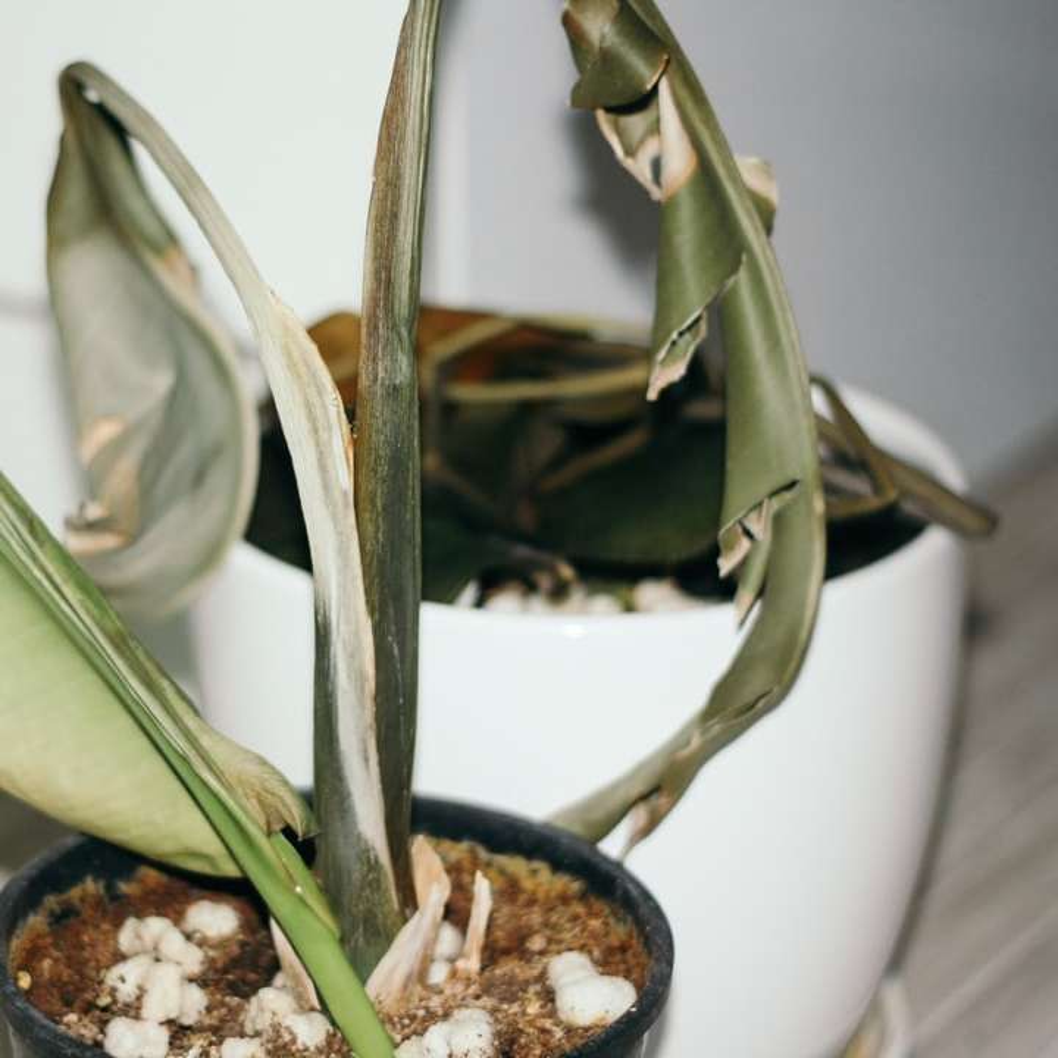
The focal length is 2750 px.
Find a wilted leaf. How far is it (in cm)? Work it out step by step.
Pixel: (140, 378)
Edges: (69, 78), (184, 603)
Size in the image = sqrt((184 - 69)^2 + (603 - 78)^2) = 537 px
Physical size: about 12.2 cm
Distance from the camera = focal length * physical size / size in the image = 2750 * 12.2 / 537 = 62.5 cm
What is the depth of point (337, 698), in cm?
49.8
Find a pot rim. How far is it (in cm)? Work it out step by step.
Pixel: (576, 625)
Edges: (229, 560), (964, 478)
Size in the image = sqrt((964 - 229)^2 + (560 - 478)^2) = 740 px
Physical size: about 16.0 cm
Distance from the camera = focal length * physical size / size in the image = 2750 * 16.0 / 740 = 59.5 cm
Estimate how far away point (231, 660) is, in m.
0.594
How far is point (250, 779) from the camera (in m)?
0.493
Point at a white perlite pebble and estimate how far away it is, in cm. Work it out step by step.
Pixel: (587, 992)
Edges: (548, 969), (622, 1013)
Size in the image = sqrt((622 - 548)^2 + (1013 - 969)^2) = 86 px
Physical size: about 1.6 cm
Distance from the camera = focal length * physical size / size in the image = 2750 * 1.6 / 86 = 51.2 cm
